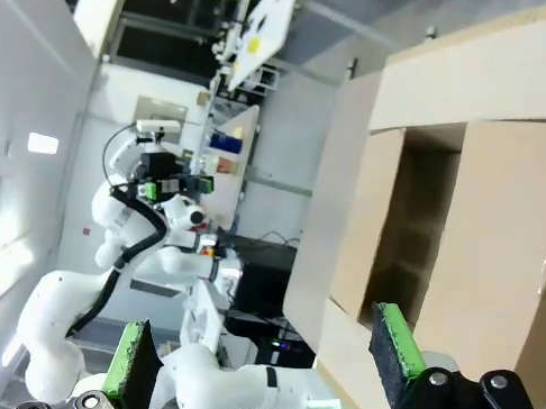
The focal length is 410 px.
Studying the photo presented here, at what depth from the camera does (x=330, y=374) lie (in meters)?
0.55

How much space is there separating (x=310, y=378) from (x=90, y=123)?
17.568ft

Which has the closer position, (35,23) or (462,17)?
(462,17)

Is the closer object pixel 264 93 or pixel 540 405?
pixel 540 405

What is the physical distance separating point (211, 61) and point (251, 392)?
5.60 meters

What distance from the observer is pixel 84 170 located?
5.31 meters

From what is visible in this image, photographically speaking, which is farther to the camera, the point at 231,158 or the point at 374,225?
the point at 231,158

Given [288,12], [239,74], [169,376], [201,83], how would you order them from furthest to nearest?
[201,83] → [239,74] → [288,12] → [169,376]

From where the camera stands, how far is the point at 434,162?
570mm

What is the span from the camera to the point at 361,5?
292.8 centimetres

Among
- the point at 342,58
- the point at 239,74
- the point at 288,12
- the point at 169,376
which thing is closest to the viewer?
the point at 169,376

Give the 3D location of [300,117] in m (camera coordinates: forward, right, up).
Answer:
(3.512, 0.243, 0.757)

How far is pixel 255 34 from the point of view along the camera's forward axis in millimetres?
2338

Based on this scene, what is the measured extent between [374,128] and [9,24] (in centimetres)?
280.0

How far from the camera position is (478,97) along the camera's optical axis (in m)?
0.38

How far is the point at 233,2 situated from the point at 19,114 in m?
3.57

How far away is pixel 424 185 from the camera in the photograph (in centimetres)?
57.2

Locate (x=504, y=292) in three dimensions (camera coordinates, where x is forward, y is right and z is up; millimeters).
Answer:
(300, 195, -70)

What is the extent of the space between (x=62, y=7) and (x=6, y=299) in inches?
113.51

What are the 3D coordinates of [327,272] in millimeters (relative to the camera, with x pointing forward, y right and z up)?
(854, 116, -142)

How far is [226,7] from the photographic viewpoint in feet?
18.11

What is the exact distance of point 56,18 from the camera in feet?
10.27

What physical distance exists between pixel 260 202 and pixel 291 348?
81.76 inches
